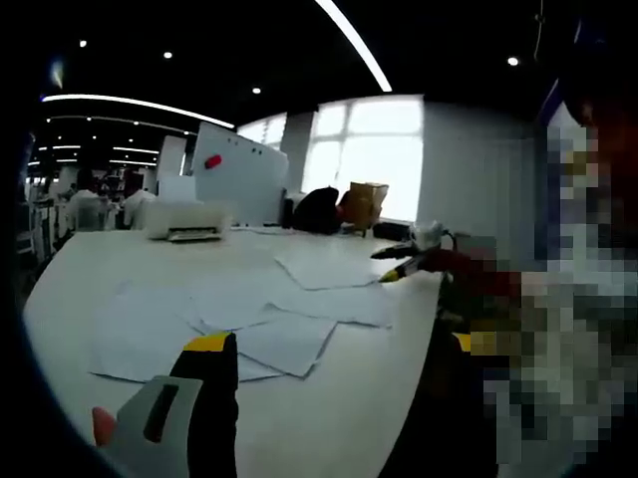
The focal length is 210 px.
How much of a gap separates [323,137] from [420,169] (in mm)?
1639

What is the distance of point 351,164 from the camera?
2834 mm

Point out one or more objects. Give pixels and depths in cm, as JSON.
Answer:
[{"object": "table", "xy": [329, 418], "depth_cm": 12.8}]

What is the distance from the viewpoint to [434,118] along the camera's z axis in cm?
221.2

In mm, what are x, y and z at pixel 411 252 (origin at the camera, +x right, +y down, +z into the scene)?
(205, 34, 553)

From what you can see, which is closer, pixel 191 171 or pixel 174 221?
pixel 174 221

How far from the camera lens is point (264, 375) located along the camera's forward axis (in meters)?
0.167

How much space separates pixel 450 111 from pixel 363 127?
1.291m

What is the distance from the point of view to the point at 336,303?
1.238 ft

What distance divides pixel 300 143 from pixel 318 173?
0.714 meters

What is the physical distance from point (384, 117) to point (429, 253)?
9.156 feet

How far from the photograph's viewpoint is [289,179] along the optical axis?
3335mm

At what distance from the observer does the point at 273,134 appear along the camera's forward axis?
3588mm

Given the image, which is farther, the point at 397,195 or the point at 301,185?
the point at 301,185

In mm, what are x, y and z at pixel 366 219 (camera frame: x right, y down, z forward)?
(250, -176, 1767)

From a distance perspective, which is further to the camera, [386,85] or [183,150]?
[183,150]

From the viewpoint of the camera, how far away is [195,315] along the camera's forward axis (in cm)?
23.8

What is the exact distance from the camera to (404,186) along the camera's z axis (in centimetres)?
245.5
